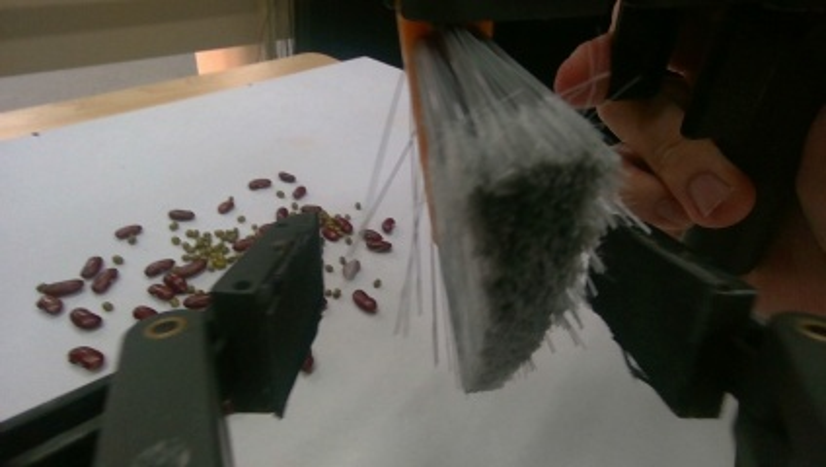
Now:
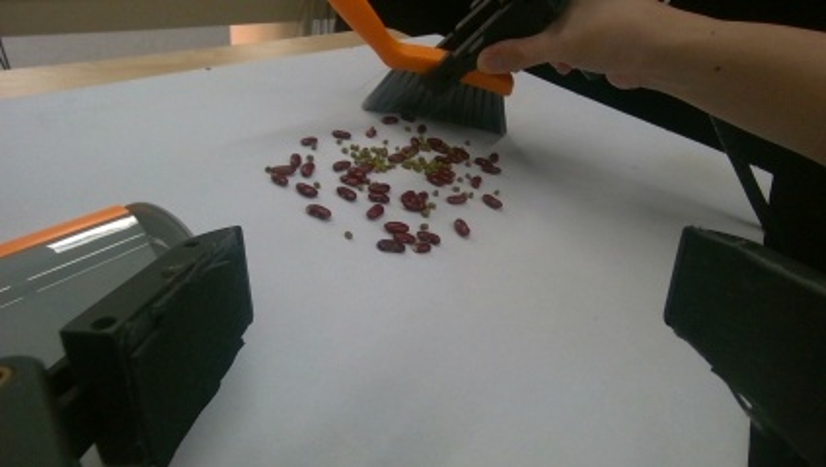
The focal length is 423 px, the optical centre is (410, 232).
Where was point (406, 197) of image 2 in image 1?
hidden
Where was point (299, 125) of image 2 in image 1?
[127, 206]
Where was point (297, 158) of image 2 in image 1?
[92, 265]
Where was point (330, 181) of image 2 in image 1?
[131, 297]
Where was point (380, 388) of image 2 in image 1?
out of view
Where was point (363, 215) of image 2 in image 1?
hidden
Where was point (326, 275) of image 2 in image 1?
out of view
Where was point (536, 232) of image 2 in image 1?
[420, 347]
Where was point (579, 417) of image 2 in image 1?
out of view
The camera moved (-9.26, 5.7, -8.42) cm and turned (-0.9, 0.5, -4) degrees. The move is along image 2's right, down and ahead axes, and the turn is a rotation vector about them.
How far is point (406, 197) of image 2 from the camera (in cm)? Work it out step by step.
Same point in image 1: hidden, so can't triangulate
Estimated depth ≈ 30.3 cm
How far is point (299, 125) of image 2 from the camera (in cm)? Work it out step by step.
Same point in image 1: (127, 206)
Lens distortion: small
Corrected for the turn = (127, 206) rotated by (0.9, -0.5, 4) degrees = (124, 179)
Disparity in x = 124 - 299 = -175 px
Pixels from centre = 124 - 410 = -286 px
Depth = (focal length × move right - pixels from centre × move ahead) / disparity = (423 × (-9.26) - (-286) × (-8.42)) / (-175) = (-3916.98 - 2408.12) / (-175) = -6325.1 / (-175) = 36.1 cm
